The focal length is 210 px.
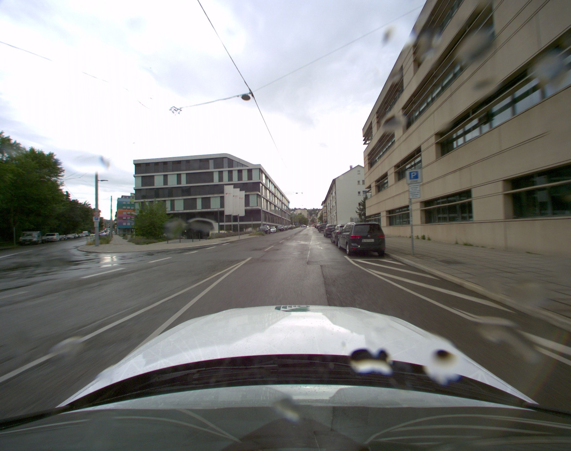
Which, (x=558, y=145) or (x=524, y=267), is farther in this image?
(x=558, y=145)

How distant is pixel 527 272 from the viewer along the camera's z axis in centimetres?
548

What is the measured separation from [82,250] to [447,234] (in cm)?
2982

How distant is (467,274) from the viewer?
5.61 meters

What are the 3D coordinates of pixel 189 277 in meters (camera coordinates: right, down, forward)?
(-3.12, 1.66, 6.68)

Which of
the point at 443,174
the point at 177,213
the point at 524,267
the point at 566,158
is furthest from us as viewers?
the point at 177,213

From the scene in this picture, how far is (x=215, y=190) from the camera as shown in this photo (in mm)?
57694

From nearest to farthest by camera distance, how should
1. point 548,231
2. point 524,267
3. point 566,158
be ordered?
point 524,267 → point 566,158 → point 548,231

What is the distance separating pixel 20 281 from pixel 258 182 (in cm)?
5111

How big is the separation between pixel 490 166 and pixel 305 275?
10.4 m

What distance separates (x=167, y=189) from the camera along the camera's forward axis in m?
59.4

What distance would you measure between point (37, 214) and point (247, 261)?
61.6 meters

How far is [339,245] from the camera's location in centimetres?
1338

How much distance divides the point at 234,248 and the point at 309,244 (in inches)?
219

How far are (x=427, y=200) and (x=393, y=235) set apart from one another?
22.5 ft

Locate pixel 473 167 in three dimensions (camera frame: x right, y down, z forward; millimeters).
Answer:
(9518, -2912, 11064)

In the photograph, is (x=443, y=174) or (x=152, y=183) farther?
(x=152, y=183)

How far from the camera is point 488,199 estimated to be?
1024 centimetres

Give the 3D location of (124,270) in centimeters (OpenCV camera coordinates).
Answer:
(-637, 178, 824)

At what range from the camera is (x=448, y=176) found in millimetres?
13136

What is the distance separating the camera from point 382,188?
27.8 metres

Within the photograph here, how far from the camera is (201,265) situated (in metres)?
8.77

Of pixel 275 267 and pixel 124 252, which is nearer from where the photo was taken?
pixel 275 267
